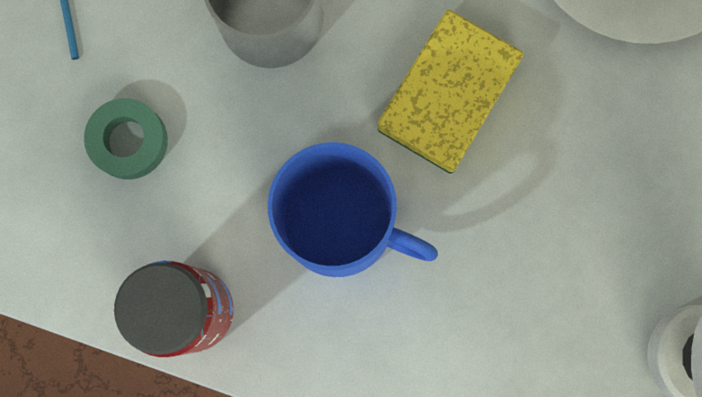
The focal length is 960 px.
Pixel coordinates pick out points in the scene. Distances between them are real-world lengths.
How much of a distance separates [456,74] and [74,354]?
90.2cm

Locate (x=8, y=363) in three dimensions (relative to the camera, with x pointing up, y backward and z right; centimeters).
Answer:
(-24.4, -142.1, -50.6)

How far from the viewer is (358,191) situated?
753 millimetres

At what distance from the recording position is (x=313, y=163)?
2.319ft

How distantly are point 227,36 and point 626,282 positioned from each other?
0.36m

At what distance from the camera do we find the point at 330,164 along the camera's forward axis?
0.73 m

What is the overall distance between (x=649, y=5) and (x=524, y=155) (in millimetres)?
156

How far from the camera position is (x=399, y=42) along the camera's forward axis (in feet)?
2.53

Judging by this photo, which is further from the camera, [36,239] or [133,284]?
[36,239]

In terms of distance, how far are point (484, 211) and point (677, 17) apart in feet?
0.71

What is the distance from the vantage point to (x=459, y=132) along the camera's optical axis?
73.3cm

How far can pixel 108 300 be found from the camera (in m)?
0.75

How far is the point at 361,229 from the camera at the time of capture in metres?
0.75

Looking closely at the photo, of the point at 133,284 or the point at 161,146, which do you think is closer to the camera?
the point at 133,284

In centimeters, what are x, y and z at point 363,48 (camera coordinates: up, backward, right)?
(12.1, -77.1, 1.0)

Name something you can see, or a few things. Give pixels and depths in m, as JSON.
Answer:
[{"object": "sponge", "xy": [449, 91], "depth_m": 0.737}]

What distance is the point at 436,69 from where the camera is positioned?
0.74 m
